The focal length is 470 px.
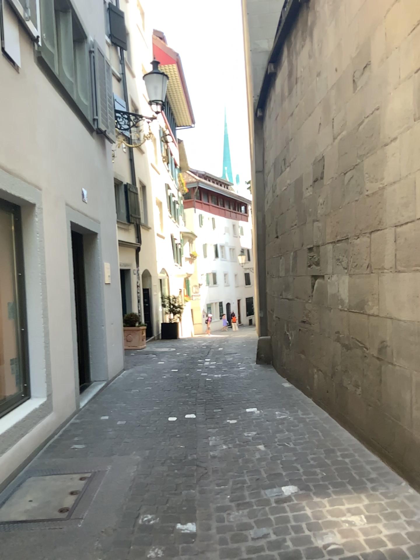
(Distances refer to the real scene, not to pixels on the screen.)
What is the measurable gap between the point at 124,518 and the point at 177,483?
1.73 feet

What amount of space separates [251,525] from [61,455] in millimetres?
1816

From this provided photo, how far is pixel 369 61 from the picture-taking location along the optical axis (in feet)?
10.9

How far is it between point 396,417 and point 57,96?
4452 mm

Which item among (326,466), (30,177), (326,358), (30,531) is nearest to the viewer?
(30,531)

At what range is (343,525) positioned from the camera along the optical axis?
2.42m

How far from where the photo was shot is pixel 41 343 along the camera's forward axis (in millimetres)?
4066

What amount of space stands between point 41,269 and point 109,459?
1.73 metres

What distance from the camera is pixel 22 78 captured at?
3879mm

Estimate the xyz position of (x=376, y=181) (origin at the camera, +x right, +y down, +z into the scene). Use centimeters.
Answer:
(114, -67, 320)

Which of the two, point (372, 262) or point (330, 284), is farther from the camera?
point (330, 284)

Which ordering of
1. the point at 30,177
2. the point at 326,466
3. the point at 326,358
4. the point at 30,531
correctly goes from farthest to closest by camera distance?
the point at 326,358 > the point at 30,177 > the point at 326,466 > the point at 30,531

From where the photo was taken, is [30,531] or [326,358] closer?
[30,531]

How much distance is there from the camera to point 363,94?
11.3 feet

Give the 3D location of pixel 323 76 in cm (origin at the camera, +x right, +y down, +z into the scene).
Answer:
(108, -193, 445)

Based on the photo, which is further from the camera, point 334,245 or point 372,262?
point 334,245

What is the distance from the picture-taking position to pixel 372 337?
131 inches

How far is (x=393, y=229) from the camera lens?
2.94 meters

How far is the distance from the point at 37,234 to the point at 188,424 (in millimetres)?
2234

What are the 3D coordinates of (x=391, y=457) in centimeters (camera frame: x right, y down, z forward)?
(118, 117, 304)

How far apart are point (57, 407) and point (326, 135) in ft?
11.6

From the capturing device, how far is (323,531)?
7.82ft

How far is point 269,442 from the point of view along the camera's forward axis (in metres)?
3.81
